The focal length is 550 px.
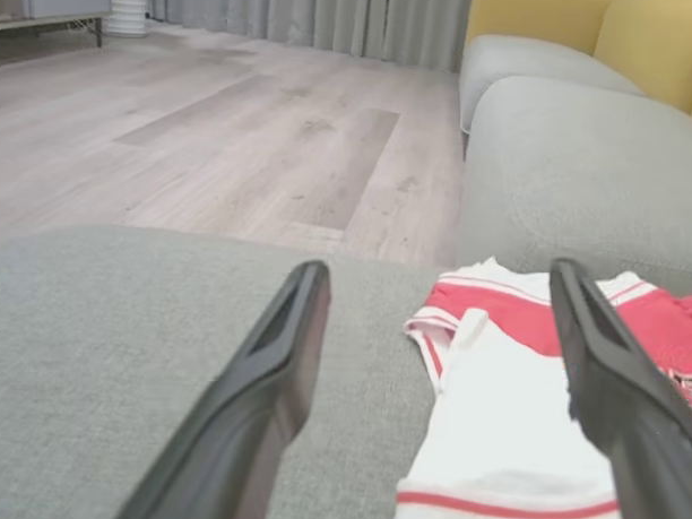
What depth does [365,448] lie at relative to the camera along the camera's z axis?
240 mm

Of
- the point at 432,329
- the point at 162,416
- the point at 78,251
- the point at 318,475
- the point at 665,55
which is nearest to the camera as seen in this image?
the point at 318,475

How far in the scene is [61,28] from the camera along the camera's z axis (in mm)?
2945

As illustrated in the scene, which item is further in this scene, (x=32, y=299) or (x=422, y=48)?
(x=422, y=48)

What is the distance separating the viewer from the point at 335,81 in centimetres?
268.9

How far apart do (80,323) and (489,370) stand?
215mm

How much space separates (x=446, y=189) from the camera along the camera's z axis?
1.570 metres

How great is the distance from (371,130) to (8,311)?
1.780m

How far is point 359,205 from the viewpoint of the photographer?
1.404 metres

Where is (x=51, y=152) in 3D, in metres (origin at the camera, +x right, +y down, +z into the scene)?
(-0.744, -0.277, 1.517)

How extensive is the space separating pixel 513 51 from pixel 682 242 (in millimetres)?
1567

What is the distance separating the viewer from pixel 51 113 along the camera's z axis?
5.829 ft

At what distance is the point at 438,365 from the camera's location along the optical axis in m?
0.288

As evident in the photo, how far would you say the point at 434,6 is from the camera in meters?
3.279

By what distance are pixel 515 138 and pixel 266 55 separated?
246.5 cm

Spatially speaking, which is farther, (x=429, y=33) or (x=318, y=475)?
(x=429, y=33)

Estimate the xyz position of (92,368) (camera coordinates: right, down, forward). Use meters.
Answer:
(-0.118, 0.051, 0.283)

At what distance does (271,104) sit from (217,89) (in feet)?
0.895

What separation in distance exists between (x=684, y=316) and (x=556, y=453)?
17.3cm

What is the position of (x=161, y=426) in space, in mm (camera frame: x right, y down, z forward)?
(-76, 70, 249)

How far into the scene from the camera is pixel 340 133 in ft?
6.370

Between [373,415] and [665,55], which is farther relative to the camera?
[665,55]

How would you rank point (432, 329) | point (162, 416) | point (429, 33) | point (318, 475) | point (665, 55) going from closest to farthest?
point (318, 475) → point (162, 416) → point (432, 329) → point (665, 55) → point (429, 33)
